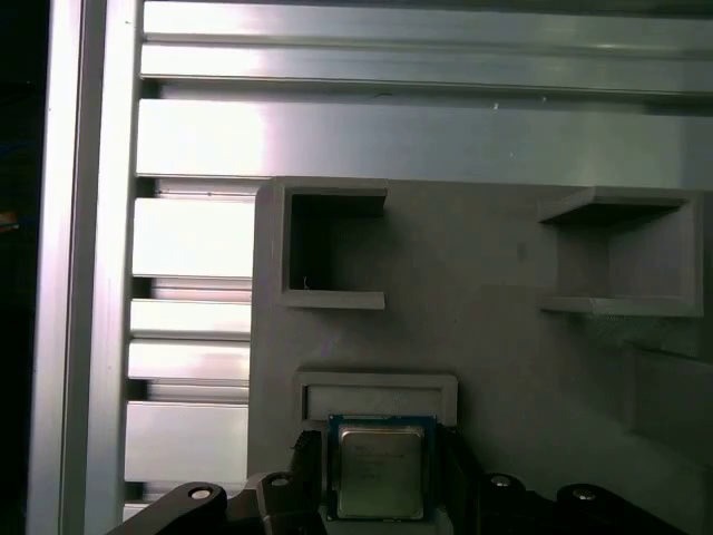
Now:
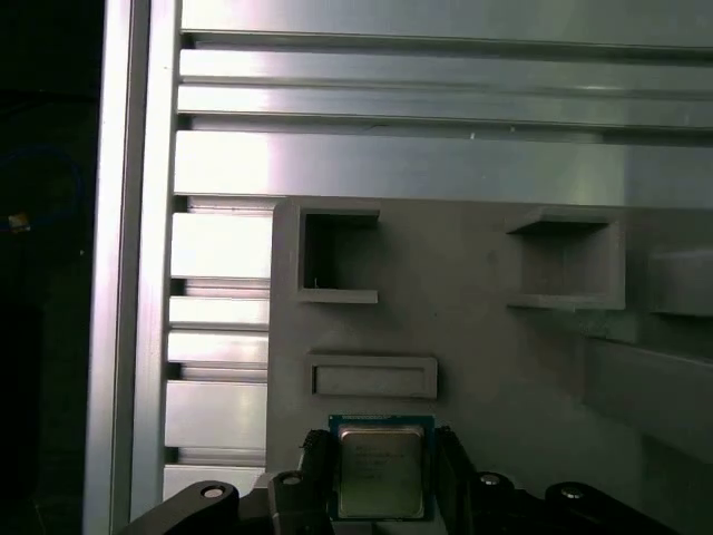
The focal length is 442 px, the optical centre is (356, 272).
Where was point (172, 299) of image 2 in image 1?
[134, 302]
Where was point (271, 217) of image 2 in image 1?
[253, 203]
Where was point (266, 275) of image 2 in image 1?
[248, 274]
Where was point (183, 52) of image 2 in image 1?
[147, 5]
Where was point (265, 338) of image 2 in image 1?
[246, 350]
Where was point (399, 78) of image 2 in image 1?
[409, 37]
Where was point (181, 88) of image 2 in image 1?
[145, 48]
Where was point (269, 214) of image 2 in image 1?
[251, 200]
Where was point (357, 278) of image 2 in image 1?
[358, 276]
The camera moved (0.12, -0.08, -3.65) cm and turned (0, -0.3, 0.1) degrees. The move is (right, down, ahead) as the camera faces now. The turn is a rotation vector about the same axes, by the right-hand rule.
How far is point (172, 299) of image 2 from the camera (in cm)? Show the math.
Same point in image 1: (134, 302)
Lens distortion: small
Without the rotation = (134, 302) rotated by (0, 0.3, -0.1) degrees = (137, 302)
Disparity in x = 137 - 172 = -35 px
Pixels from centre = 137 - 356 = -219 px
Depth = (focal length · move right - pixels from centre · move ahead) / disparity = (442 · 0.12 - (-219) · (-3.65)) / (-35) = (53.04 - 799.35) / (-35) = -746.31 / (-35) = 21.3 cm
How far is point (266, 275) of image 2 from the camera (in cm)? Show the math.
Same point in image 1: (248, 274)
Lens distortion: small
Without the rotation = (248, 274) rotated by (0, 0.3, -0.1) degrees = (250, 274)
Disparity in x = 250 - 266 = -16 px
Pixels from centre = 250 - 356 = -106 px
Depth = (focal length · move right - pixels from centre · move ahead) / disparity = (442 · 0.12 - (-106) · (-3.65)) / (-16) = (53.04 - 386.9) / (-16) = -333.86 / (-16) = 20.9 cm
